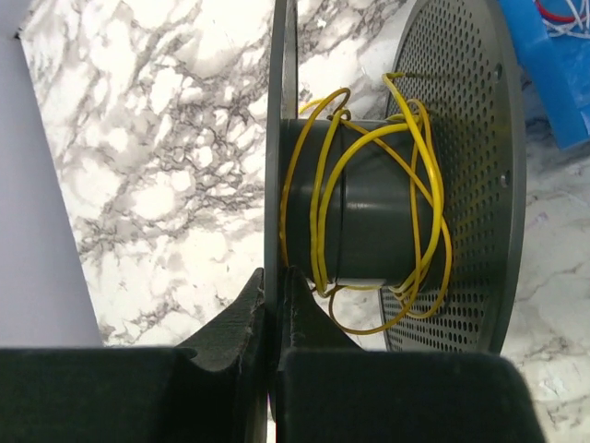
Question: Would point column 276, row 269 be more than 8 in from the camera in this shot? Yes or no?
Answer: No.

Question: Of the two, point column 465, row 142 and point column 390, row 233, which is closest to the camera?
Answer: Point column 465, row 142.

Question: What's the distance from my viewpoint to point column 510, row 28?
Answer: 6.2 in.

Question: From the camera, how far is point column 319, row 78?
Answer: 13.1 in.

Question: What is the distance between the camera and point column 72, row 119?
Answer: 21.9 in.

